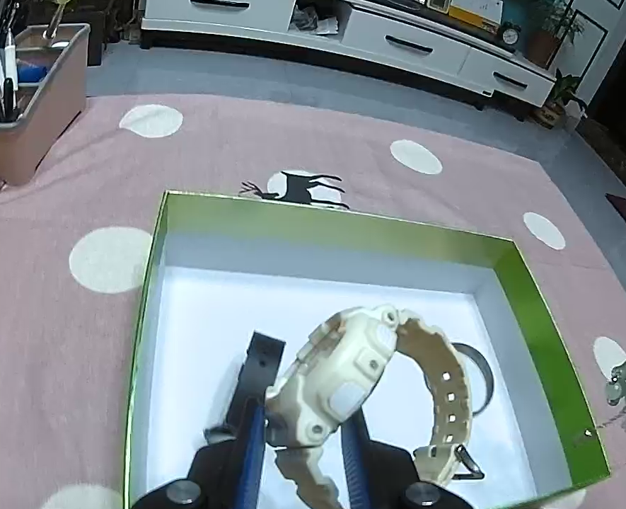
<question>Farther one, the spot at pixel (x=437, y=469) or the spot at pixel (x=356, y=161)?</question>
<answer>The spot at pixel (x=356, y=161)</answer>
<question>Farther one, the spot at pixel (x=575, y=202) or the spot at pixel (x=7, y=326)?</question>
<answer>The spot at pixel (x=575, y=202)</answer>
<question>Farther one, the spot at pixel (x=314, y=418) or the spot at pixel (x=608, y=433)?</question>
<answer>The spot at pixel (x=608, y=433)</answer>
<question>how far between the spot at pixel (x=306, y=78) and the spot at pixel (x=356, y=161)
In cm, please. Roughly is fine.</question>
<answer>Around 137 centimeters</answer>
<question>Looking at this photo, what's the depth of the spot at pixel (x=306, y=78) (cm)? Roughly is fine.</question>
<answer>Around 171 centimeters</answer>
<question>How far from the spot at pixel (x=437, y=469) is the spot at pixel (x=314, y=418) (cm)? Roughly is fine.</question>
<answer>Around 6 centimeters</answer>
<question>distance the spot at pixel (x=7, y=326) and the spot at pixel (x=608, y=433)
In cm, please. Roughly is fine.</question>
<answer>Around 51 centimeters</answer>
